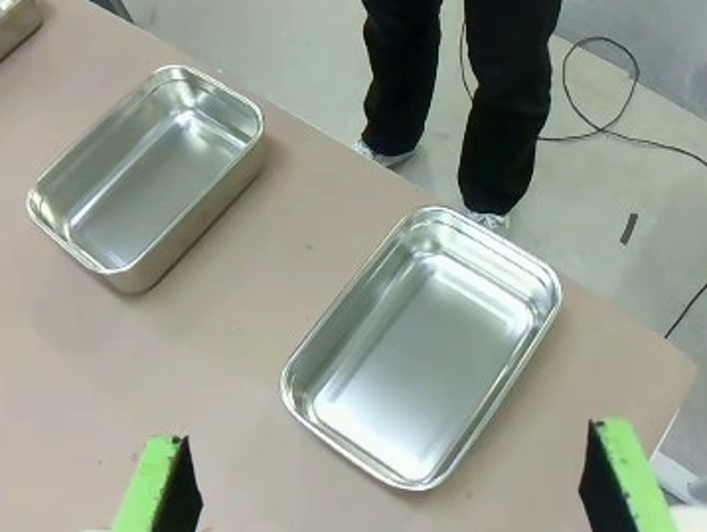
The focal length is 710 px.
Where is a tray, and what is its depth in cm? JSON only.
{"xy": [411, 362], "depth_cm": 51.5}
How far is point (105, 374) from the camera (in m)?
0.52
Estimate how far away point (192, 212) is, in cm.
52.7
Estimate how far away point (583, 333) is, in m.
0.52
